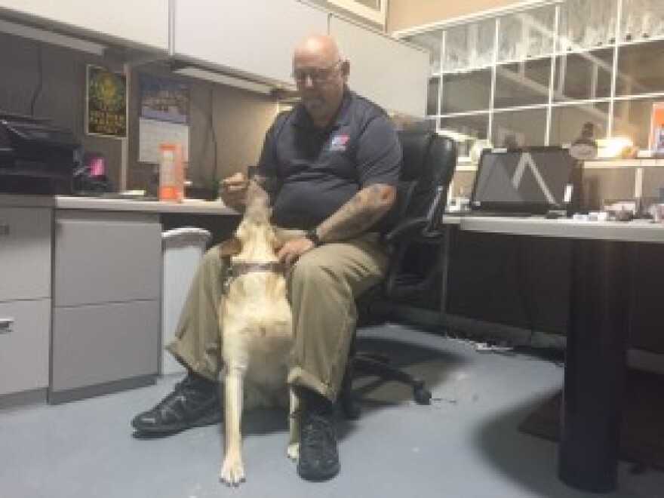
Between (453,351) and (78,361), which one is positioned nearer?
(78,361)

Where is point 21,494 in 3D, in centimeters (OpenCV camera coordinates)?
(-65, 51, 114)

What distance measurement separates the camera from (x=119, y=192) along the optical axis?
2.20 metres

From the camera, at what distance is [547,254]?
8.75ft

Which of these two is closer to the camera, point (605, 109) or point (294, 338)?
point (294, 338)

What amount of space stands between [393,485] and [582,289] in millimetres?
619

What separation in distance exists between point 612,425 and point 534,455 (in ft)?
0.92

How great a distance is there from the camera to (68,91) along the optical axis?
7.01ft

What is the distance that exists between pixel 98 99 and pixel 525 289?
7.03 feet

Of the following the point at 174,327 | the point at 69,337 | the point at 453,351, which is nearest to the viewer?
the point at 69,337

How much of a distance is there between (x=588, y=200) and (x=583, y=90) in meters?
0.66

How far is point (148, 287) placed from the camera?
1.85 metres

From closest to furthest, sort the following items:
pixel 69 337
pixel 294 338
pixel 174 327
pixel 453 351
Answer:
pixel 294 338, pixel 69 337, pixel 174 327, pixel 453 351

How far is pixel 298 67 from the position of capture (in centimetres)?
163

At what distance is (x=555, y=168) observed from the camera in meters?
2.40

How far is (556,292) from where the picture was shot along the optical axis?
2.64m

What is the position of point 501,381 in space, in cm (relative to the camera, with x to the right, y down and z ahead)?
(65, 51, 211)

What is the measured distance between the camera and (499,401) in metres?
1.87

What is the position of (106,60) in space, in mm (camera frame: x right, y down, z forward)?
(-922, -771, 2238)

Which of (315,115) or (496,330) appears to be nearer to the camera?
(315,115)

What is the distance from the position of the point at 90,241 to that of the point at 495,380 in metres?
1.54

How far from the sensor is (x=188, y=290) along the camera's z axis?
197 centimetres

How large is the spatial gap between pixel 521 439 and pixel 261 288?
2.82 feet
